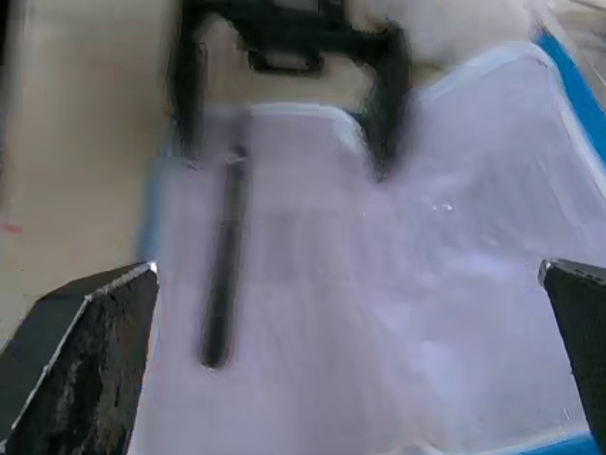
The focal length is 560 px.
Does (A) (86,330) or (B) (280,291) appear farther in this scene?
(B) (280,291)

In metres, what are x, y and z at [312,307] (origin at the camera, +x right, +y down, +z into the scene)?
(0.004, 0.029, 0.205)

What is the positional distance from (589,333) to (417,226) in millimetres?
146

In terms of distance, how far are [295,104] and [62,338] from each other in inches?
9.02

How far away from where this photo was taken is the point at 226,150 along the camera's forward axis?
10.05 inches

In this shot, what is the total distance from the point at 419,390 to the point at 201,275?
8.9 centimetres

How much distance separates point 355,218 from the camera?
233 mm

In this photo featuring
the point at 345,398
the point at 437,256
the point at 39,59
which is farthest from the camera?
the point at 39,59

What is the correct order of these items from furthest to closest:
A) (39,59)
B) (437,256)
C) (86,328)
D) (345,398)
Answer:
(39,59)
(437,256)
(345,398)
(86,328)

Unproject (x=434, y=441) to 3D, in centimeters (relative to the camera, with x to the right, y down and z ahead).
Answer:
(4.1, 6.7, 17.4)

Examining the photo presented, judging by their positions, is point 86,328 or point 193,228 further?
point 193,228

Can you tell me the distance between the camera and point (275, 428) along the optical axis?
0.176 m

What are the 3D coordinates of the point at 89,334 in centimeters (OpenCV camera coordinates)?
(-2.6, 1.3, 6.7)

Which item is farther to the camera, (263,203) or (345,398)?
(263,203)

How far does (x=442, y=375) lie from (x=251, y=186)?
4.37 inches

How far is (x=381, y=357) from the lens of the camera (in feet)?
0.634

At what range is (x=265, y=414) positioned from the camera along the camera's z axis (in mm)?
178

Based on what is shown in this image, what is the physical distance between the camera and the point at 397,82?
9.21 inches

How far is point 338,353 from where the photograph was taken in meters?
0.194

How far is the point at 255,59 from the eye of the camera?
0.273 m

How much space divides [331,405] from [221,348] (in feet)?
0.139

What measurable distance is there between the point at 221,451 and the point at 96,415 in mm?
110

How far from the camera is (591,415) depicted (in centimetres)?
8.5
